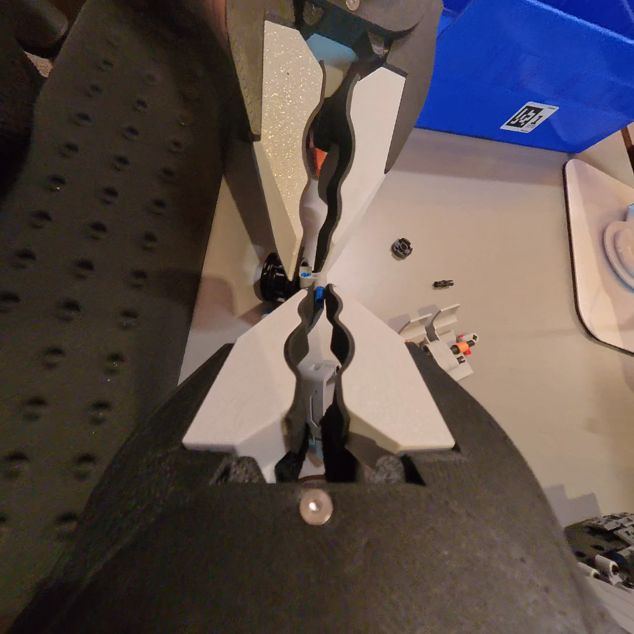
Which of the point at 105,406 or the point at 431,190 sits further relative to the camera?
the point at 431,190

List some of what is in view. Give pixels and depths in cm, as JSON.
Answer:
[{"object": "white tray", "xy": [604, 263], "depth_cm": 29.3}, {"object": "black wheel", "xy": [273, 281], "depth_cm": 15.3}, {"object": "grey beam", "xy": [319, 385], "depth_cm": 15.4}, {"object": "blue bin", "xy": [525, 62], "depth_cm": 20.8}]

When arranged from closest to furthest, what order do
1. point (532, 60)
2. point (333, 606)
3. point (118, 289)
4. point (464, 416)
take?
point (333, 606) → point (464, 416) → point (118, 289) → point (532, 60)

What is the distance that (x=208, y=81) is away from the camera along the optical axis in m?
0.187

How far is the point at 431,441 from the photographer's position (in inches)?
2.54

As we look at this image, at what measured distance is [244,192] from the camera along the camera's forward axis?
0.195 metres

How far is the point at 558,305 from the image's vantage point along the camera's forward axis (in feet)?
0.856

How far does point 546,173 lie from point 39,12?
60.4 centimetres

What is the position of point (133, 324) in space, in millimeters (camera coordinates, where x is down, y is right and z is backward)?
(4, -91, -138)

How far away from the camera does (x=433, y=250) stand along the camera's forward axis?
0.767 ft

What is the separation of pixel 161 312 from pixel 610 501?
356 millimetres

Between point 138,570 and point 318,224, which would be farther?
point 318,224

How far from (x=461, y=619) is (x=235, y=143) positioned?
0.814ft

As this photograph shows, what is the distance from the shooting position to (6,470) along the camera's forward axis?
0.112 m

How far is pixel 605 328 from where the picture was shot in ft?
0.876

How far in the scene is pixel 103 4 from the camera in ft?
0.579

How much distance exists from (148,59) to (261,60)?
5.00 inches

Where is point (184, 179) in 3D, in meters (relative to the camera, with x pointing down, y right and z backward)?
(-0.082, -0.079, -0.165)
